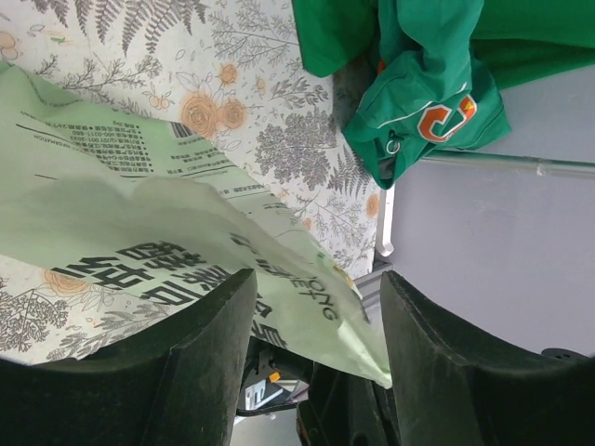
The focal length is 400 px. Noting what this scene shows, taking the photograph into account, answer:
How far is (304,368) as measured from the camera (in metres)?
0.479

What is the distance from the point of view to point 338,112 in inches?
21.67

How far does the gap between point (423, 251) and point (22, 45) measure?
63.4cm

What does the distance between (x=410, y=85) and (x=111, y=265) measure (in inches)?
14.98

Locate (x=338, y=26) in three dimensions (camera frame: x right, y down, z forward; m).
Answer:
(0.052, -0.242, 0.490)

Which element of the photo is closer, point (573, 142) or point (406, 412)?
point (406, 412)

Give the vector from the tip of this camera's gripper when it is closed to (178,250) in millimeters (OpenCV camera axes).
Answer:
(-61, -8, 32)

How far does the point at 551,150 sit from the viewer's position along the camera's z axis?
56.8 centimetres

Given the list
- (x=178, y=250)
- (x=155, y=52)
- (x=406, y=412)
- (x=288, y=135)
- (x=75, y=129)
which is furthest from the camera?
(x=288, y=135)

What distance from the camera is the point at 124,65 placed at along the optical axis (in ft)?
1.070

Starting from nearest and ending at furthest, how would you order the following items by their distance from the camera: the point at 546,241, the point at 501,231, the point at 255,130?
the point at 255,130, the point at 546,241, the point at 501,231

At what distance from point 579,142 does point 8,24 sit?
651 mm

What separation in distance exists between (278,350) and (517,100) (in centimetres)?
51.4

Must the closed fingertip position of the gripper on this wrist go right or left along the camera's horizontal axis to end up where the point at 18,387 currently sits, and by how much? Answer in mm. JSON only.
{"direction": "left", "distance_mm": 36}

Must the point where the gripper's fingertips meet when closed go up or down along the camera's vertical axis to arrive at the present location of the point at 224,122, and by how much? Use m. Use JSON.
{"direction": "up", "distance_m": 0.122}

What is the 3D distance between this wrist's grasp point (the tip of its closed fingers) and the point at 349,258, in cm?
50.3

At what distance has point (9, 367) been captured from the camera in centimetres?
4.0

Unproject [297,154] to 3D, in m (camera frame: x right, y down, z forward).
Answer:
(0.001, -0.086, 0.504)

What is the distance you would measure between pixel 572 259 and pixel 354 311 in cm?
54.4

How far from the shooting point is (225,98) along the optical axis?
0.405 m

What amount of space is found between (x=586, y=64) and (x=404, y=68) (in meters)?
0.295

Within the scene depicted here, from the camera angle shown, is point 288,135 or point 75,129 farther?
point 288,135

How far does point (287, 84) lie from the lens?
1.536 ft

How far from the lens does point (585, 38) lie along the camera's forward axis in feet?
1.657

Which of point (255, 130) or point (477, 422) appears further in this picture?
point (255, 130)

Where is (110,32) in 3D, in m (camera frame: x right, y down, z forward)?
(-0.142, -0.145, 0.314)

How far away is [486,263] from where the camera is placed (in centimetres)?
65.2
